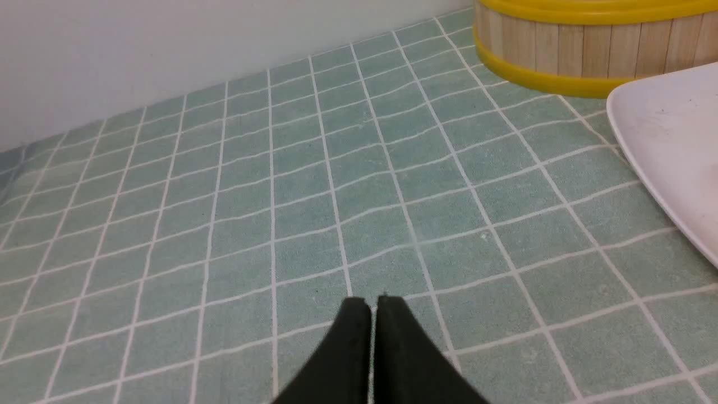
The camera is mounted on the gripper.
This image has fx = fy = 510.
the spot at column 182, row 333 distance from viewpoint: 30.9 centimeters
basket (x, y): column 588, row 53
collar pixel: no collar in view
